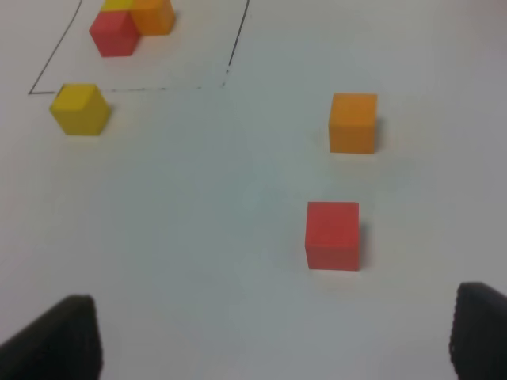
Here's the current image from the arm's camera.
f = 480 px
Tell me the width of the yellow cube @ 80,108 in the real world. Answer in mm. roughly 62 millimetres
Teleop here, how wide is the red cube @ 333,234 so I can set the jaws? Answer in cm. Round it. My estimate is 4 centimetres.
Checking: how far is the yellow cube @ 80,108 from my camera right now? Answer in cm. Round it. Somewhere near 50 centimetres.
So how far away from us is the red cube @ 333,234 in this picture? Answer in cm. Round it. Looks like 37 centimetres.
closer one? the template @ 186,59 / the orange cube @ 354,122 Going with the orange cube.
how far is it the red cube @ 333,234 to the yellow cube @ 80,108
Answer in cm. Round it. Just about 30 centimetres.
